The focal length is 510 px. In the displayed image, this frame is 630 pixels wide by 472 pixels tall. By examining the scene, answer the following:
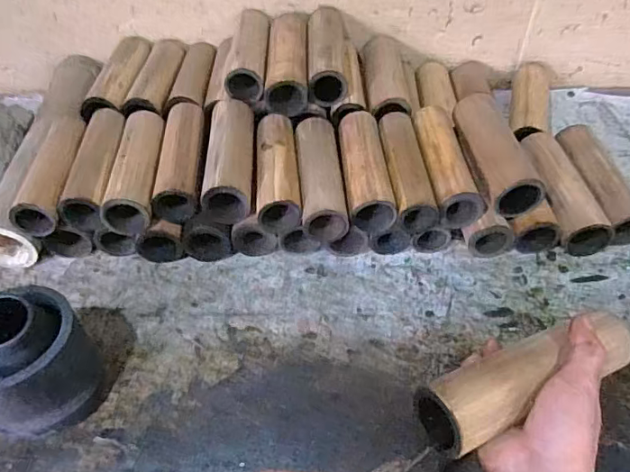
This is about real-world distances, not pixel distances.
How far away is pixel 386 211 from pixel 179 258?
255mm

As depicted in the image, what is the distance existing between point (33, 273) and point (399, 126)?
1.582ft

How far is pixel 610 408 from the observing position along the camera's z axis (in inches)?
19.10

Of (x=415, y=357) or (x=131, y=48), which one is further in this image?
(x=131, y=48)

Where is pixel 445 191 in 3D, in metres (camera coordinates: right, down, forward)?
(0.146, -0.050, 0.572)

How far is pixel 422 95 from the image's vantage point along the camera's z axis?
774mm

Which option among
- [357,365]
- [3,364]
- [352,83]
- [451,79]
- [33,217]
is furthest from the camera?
[451,79]

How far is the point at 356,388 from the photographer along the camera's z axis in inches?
19.69

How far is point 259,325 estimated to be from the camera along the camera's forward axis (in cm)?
54.9

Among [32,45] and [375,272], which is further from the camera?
[32,45]

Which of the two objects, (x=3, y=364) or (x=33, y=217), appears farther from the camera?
(x=33, y=217)

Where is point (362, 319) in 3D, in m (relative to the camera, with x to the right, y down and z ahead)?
(0.052, 0.091, 0.557)

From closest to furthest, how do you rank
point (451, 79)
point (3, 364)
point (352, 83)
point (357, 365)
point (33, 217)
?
point (3, 364), point (357, 365), point (33, 217), point (352, 83), point (451, 79)

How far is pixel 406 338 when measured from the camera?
0.540 meters

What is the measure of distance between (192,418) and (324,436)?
125mm

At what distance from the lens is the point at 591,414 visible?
337 mm

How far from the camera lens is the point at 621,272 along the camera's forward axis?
1.968ft

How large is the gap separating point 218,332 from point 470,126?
39.8 centimetres

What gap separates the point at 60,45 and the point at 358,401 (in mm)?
713

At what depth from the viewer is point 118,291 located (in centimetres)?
58.6

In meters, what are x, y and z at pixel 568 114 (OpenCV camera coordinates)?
(0.393, -0.188, 0.801)

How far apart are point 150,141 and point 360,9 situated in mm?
379

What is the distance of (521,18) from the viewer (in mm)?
779
